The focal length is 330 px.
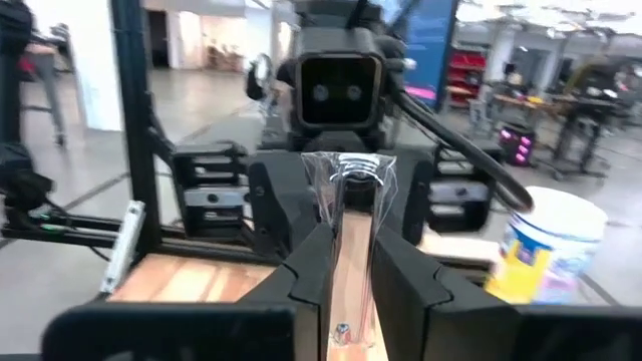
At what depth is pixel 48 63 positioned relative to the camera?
3274 millimetres

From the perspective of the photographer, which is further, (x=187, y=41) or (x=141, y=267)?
(x=187, y=41)

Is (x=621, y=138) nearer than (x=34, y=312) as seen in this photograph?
No

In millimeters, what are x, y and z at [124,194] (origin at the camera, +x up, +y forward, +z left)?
(-91, 2523, 1533)

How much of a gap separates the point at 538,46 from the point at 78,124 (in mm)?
6274

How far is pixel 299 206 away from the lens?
0.15 metres

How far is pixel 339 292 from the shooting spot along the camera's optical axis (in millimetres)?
103

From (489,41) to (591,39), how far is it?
1.26m

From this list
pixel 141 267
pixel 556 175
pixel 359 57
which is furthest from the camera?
pixel 556 175

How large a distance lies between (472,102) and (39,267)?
547.1 cm

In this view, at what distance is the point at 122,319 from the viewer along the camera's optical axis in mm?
35

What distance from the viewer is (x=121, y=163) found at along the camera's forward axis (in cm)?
301.0

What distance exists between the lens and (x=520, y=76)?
15.753 feet

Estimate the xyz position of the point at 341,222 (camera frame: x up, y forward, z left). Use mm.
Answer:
(-12, 100, -6)

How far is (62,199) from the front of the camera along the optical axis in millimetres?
2325

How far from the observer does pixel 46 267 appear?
5.457 feet

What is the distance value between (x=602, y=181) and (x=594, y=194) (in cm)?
68.5

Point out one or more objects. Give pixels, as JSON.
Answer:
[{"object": "packet", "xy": [352, 181]}]
